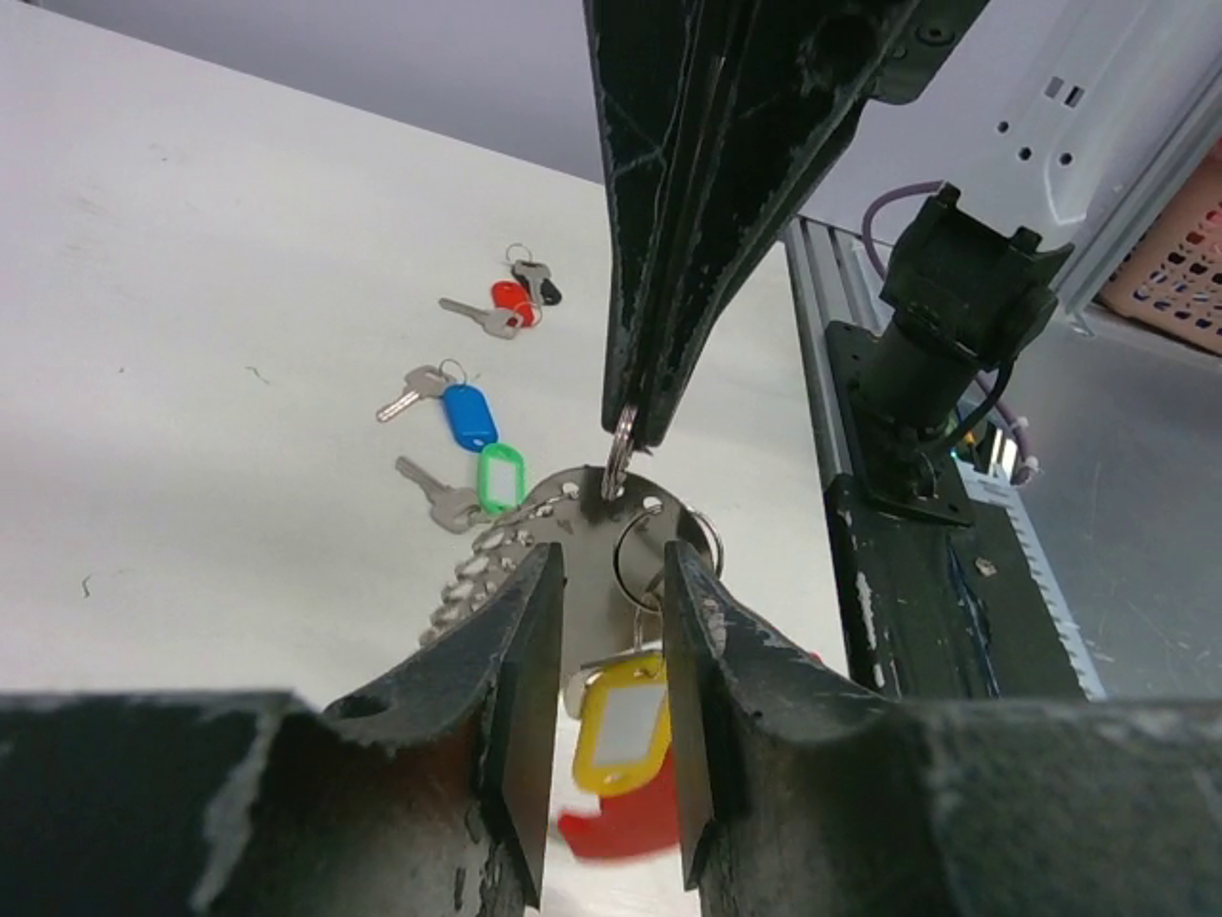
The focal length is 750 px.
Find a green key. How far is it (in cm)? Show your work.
Location: (501, 472)
Endpoints: (477, 481), (526, 474)
Apparent size = sqrt((526 - 477)^2 + (481 - 474)^2) = 49 px
Actual size ≈ 2.4 cm
Distance = focal length * actual size / apparent size = 750 * 2.4 / 49 = 36.7 cm
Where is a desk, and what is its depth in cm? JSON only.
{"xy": [193, 287], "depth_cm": 40.6}
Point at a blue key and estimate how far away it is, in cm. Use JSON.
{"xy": [468, 419], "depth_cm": 38.1}
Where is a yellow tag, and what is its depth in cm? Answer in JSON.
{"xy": [615, 717], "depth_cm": 16.0}
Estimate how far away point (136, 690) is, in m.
0.25
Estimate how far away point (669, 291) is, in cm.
11.9
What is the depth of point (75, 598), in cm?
26.3
